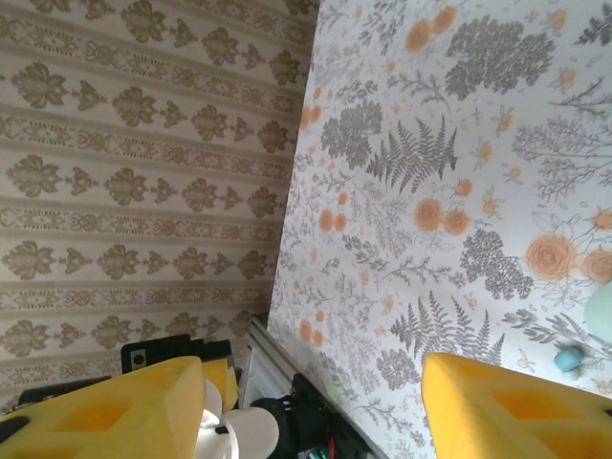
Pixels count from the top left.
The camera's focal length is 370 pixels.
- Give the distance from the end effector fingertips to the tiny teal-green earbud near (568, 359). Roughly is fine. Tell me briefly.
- It measures 12 in.
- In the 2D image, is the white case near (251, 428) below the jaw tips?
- Yes.
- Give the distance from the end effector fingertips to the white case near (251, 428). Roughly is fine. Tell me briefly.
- It measures 3 in.
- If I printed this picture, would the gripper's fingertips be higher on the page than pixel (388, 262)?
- No.
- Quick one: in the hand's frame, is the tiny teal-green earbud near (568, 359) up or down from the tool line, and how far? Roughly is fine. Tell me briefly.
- The gripper should go 6 in down.
